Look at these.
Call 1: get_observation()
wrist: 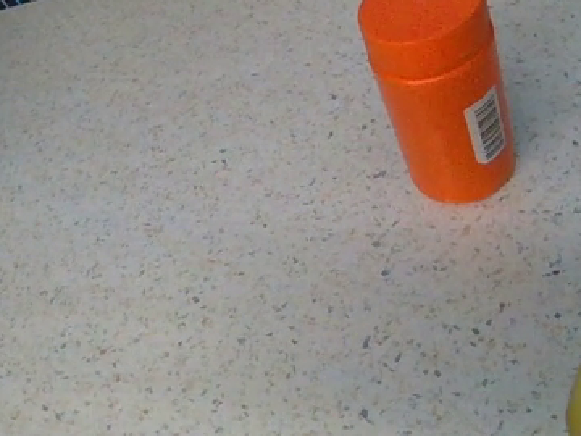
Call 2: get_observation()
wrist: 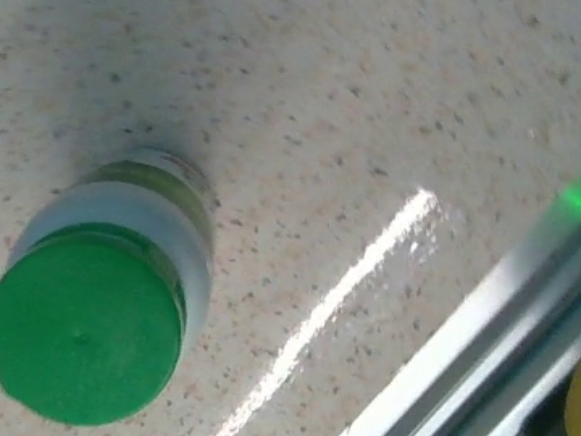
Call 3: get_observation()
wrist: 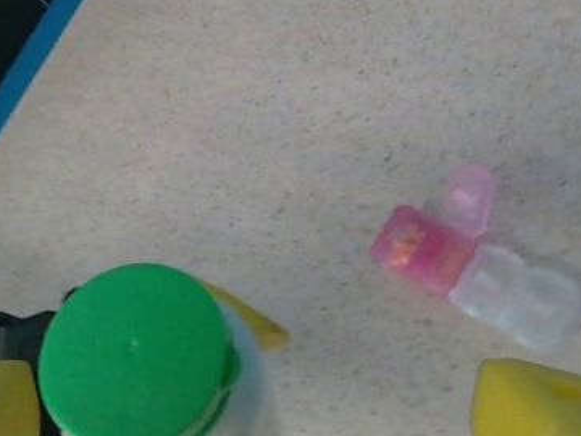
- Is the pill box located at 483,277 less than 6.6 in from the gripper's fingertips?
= no
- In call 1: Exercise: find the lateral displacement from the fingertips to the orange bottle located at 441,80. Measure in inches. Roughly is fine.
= right 3
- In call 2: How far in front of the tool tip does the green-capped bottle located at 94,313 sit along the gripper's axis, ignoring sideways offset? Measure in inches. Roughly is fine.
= 1
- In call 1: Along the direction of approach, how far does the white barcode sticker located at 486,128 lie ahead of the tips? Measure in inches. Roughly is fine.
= 7
